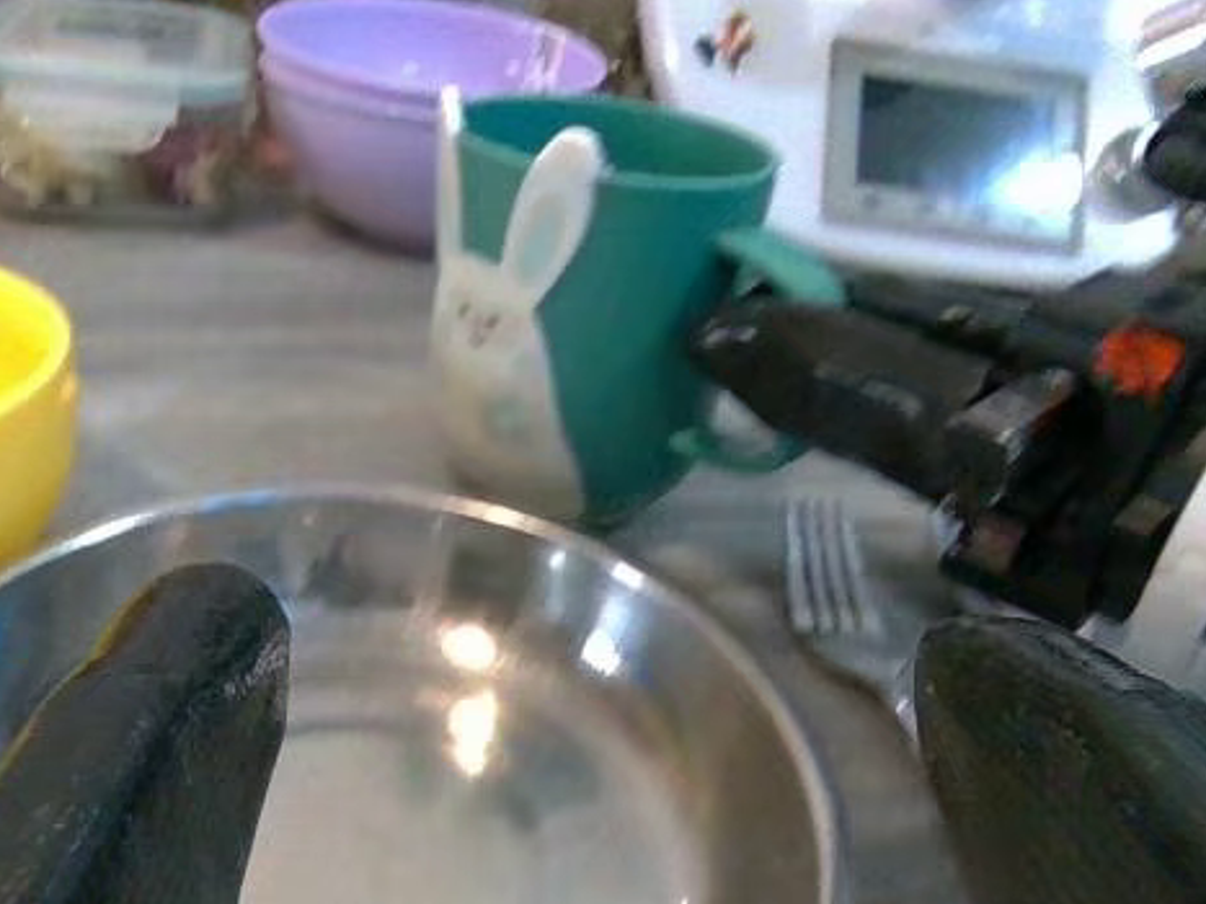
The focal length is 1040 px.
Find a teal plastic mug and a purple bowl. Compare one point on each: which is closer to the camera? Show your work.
Teal plastic mug: pixel (603, 220), depth: about 22.1 cm
Purple bowl: pixel (365, 40), depth: about 47.1 cm
Compare the depths: 22.1 < 47.1
Closer to the camera: teal plastic mug
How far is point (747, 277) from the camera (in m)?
0.232
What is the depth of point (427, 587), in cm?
23.3
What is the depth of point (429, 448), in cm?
31.6
